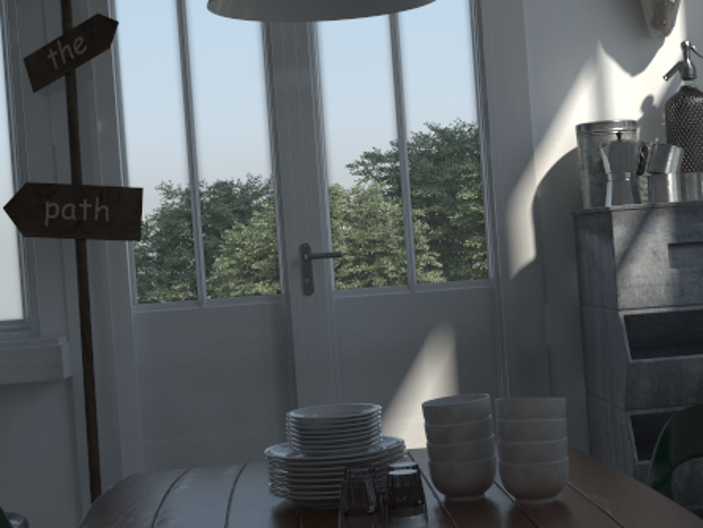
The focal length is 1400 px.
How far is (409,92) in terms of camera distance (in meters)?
4.84

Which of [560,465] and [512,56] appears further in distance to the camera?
[512,56]

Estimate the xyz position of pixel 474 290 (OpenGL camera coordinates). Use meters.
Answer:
(0.43, -0.09, -4.84)

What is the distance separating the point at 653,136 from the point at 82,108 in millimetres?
1943

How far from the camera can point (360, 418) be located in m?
2.90

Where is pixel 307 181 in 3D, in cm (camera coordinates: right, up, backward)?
(-15, 28, -476)

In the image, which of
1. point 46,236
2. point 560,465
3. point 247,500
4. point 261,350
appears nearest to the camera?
point 560,465

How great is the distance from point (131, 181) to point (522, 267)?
1.36m

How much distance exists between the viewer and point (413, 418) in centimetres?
484

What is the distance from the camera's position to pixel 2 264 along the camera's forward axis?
15.8 feet

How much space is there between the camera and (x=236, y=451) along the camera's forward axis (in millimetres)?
4821

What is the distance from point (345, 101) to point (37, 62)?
1.03 m

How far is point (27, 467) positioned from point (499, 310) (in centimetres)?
168

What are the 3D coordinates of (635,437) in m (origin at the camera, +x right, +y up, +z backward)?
(0.89, -0.54, -4.34)

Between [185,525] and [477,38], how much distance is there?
2.49m

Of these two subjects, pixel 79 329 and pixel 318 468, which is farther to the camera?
pixel 79 329

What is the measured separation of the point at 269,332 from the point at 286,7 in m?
1.19

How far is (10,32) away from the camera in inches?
187

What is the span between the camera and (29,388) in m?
4.75

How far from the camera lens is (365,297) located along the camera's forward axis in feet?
15.8

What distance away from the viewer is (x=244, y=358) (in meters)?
4.82

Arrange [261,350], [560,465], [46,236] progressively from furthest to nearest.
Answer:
[261,350] > [46,236] > [560,465]

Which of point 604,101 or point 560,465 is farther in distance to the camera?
point 604,101
